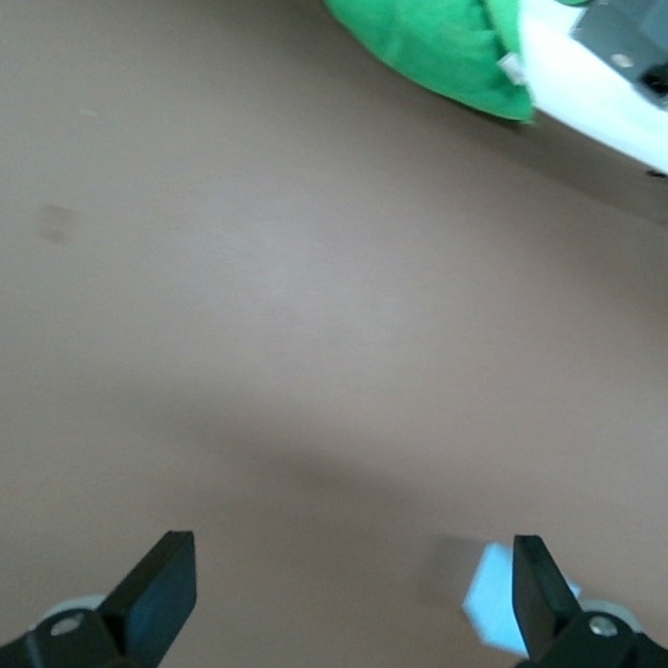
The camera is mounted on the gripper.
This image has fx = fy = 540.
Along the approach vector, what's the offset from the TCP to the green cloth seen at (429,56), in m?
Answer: approximately 0.275 meters
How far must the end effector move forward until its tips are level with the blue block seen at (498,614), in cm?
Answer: approximately 30.5 centimeters
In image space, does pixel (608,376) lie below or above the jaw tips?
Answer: above
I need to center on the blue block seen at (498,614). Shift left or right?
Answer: right
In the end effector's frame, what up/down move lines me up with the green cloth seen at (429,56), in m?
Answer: 0.259 meters up
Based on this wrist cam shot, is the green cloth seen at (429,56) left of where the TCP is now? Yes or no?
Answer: no
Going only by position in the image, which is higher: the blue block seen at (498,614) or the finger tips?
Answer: the finger tips
